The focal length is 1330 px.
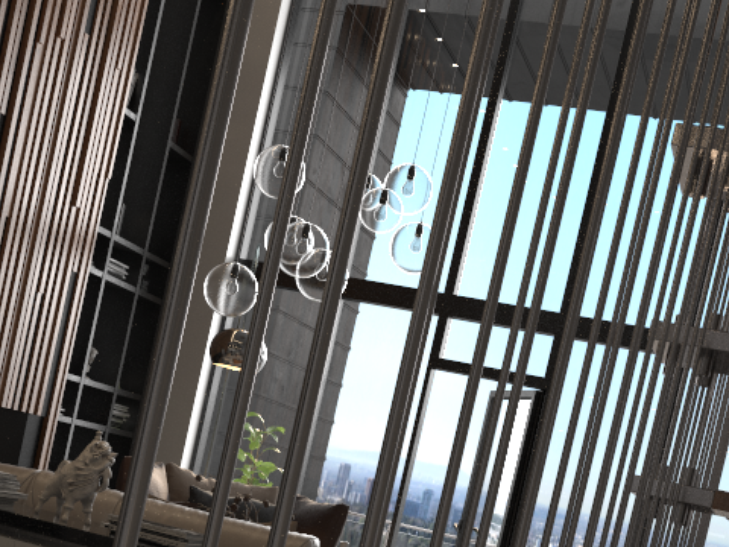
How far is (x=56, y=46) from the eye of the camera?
822 centimetres

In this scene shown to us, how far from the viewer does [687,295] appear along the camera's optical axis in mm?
1641

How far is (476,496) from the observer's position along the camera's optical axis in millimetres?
992

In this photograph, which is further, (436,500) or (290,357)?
(436,500)

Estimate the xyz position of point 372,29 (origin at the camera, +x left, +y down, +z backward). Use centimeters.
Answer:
(-5, -177, -1059)

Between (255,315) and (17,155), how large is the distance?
25.3 feet

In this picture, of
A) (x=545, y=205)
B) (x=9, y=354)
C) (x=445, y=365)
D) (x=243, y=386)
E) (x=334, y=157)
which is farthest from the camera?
(x=334, y=157)

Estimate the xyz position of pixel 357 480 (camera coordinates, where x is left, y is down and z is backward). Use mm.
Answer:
(47, 1524, -9844)

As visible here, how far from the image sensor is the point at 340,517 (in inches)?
308

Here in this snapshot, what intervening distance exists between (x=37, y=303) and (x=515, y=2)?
4.15 metres

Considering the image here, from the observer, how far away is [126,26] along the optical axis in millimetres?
8946

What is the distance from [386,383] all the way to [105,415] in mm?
2091

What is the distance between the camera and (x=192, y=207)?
1.22ft

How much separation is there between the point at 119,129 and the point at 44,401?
1842 millimetres

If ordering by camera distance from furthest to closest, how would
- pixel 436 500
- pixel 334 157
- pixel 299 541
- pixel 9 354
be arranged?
pixel 436 500
pixel 334 157
pixel 9 354
pixel 299 541

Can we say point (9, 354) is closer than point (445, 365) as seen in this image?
Yes

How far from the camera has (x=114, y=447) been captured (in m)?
10.1

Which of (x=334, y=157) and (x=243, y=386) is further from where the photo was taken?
(x=334, y=157)

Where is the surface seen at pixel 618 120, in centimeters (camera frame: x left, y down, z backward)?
(-17, -10, -97)

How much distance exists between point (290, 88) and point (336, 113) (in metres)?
0.43

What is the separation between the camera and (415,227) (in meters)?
6.28

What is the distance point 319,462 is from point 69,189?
2830 mm

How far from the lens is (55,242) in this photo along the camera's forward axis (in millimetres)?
8483
